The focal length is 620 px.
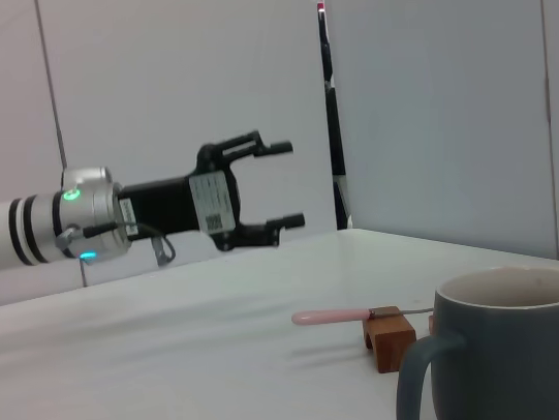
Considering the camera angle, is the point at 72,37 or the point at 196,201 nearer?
the point at 196,201

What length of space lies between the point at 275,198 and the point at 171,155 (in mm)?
176

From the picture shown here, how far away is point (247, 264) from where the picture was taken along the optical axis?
2.812ft

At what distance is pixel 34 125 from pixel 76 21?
0.464ft

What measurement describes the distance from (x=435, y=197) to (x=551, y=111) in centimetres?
21.9

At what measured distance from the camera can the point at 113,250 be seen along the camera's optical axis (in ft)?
1.806

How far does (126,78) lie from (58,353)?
1.301 feet

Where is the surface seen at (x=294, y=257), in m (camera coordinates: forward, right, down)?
(0.867, 0.022, 0.065)

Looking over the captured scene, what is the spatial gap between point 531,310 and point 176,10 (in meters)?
0.702

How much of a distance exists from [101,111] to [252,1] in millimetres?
270

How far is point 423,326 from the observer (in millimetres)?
531

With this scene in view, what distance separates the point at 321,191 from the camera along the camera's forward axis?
0.996 metres

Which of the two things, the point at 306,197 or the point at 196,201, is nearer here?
the point at 196,201

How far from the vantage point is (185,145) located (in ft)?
2.896

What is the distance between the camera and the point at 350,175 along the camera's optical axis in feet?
3.298

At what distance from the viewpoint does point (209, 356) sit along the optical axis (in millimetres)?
526

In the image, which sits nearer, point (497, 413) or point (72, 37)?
point (497, 413)

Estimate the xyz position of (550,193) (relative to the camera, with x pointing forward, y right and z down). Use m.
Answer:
(0.684, 0.298, -0.018)

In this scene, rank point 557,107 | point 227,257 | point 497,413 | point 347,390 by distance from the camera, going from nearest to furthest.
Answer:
point 497,413
point 347,390
point 557,107
point 227,257

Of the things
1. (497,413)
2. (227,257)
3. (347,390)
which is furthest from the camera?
(227,257)

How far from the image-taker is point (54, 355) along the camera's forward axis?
579mm

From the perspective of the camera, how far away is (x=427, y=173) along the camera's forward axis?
85.0 centimetres

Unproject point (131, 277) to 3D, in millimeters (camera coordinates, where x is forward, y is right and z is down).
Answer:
(860, -201, 92)
